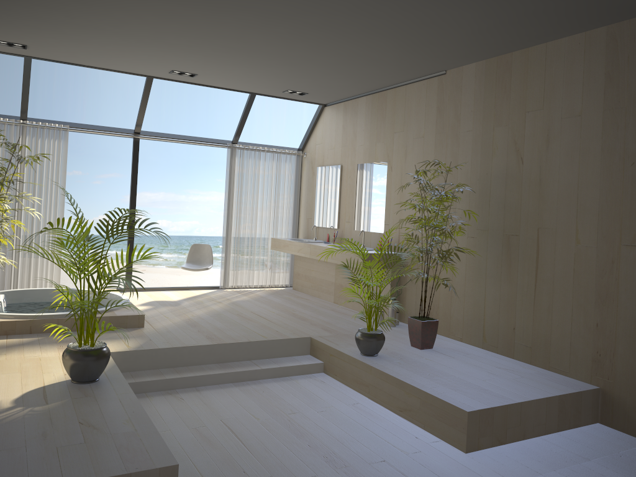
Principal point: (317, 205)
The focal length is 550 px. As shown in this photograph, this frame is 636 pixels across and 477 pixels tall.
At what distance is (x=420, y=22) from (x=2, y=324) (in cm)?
432

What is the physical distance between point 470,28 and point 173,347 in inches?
142

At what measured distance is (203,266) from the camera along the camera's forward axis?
7352 millimetres

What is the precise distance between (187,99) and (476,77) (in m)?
13.8

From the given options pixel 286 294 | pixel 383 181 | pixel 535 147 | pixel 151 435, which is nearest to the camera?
pixel 151 435

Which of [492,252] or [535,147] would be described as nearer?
[535,147]

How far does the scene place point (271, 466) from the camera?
316 cm

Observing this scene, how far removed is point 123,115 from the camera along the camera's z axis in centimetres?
1702

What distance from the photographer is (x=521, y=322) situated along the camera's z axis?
15.7 ft

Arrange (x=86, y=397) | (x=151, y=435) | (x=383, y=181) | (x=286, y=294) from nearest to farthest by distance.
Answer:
(x=151, y=435) → (x=86, y=397) → (x=383, y=181) → (x=286, y=294)

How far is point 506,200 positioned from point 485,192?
27 cm

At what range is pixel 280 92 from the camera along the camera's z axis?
7.30m

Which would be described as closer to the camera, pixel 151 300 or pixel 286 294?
pixel 151 300

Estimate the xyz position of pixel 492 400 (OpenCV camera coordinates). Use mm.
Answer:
(1171, 1314, 3696)

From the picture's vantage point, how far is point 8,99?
15374 mm

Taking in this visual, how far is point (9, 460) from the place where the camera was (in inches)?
98.9

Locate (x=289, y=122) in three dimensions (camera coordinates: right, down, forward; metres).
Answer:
(-0.95, -2.79, 18.50)

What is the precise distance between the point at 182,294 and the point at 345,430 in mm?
4106

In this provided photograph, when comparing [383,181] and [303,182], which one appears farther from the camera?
[303,182]

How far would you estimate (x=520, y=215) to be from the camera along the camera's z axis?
485 centimetres

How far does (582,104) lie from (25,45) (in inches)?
210

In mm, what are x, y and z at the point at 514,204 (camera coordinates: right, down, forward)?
(1758, -8, 4918)

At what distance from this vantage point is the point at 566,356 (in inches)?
173
